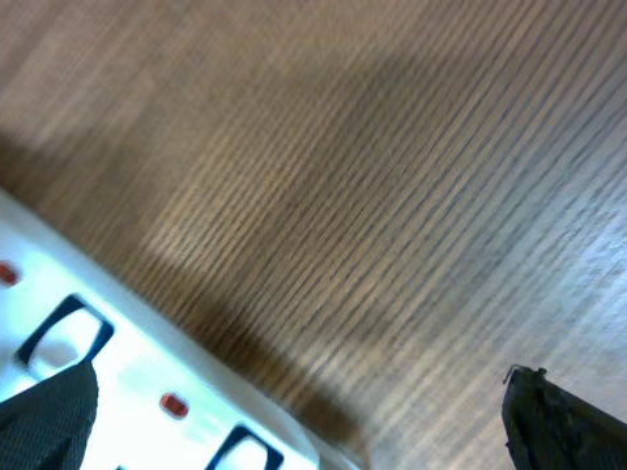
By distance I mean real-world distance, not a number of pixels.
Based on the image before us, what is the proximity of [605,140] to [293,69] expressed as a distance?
90 millimetres

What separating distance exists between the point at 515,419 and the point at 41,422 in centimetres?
9.4

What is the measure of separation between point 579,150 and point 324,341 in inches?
3.56

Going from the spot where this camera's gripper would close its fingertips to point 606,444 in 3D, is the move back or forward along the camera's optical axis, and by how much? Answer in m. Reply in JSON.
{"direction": "back", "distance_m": 0.029}

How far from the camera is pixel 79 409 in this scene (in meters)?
0.086

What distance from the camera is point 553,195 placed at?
0.398 feet

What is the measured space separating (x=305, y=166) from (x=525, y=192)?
6.3 cm

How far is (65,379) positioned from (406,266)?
0.289 ft

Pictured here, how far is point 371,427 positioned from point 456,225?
0.064 m

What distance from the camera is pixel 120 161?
12.1cm

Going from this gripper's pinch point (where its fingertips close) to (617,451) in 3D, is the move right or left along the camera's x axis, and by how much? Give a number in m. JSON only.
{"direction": "right", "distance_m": 0.048}

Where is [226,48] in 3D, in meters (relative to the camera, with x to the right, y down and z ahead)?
(-0.025, -0.053, 0.119)

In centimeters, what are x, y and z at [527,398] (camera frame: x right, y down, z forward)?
(4.4, 3.4, 8.8)

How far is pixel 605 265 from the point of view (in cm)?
12.2

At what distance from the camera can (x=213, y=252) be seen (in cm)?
12.2

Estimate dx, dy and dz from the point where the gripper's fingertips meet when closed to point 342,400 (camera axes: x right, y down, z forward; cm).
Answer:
(1.1, 1.4, 2.9)

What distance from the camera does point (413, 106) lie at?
4.73 inches

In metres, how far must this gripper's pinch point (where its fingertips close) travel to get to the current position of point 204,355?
0.036

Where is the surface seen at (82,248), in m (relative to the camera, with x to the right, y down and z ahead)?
(-0.068, 0.004, 0.122)

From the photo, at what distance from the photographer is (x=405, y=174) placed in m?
0.121

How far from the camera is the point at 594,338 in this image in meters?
0.123

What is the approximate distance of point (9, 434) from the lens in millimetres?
66
